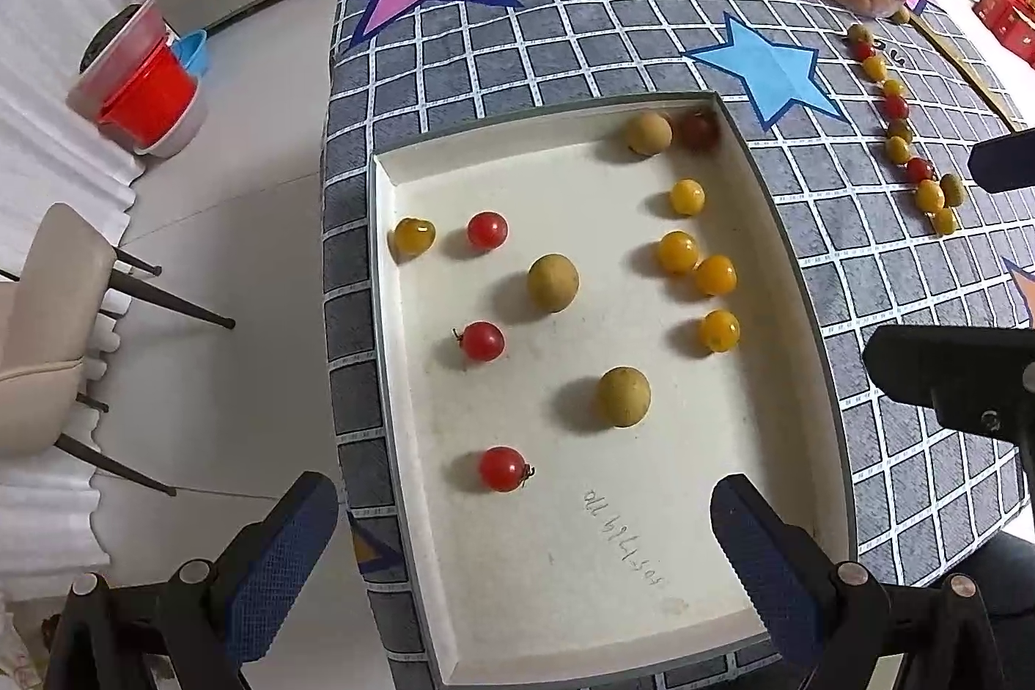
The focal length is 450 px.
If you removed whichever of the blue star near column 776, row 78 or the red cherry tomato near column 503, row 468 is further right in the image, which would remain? the red cherry tomato
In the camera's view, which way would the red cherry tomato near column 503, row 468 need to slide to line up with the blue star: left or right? right
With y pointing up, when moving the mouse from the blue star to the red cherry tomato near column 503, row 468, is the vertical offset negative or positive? negative
